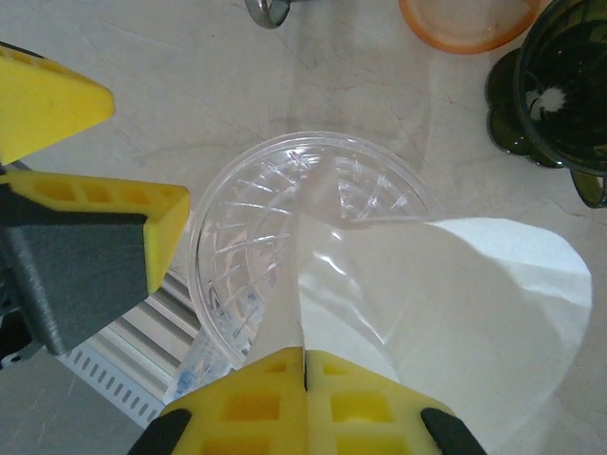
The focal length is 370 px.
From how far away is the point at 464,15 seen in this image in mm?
271

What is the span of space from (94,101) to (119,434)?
356 millimetres

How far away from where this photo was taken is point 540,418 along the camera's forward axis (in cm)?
30.3

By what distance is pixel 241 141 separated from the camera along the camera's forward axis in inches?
12.52

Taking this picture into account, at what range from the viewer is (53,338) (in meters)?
0.116

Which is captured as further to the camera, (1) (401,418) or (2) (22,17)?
(2) (22,17)

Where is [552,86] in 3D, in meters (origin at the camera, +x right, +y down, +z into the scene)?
(0.181, -0.102, 0.264)

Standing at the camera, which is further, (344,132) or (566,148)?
(344,132)

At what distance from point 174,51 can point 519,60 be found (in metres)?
0.263

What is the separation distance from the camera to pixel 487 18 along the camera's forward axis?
268 millimetres

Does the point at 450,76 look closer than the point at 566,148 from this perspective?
No

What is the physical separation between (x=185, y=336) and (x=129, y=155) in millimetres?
177

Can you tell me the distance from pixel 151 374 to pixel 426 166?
32.4cm

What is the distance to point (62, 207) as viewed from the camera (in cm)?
10.1

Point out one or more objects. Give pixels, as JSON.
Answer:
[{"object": "coffee filter", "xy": [446, 294]}]

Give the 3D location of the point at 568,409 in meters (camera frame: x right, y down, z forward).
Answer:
(0.217, 0.145, 0.298)

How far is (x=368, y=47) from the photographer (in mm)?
288

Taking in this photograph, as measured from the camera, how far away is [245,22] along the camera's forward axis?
0.993 feet
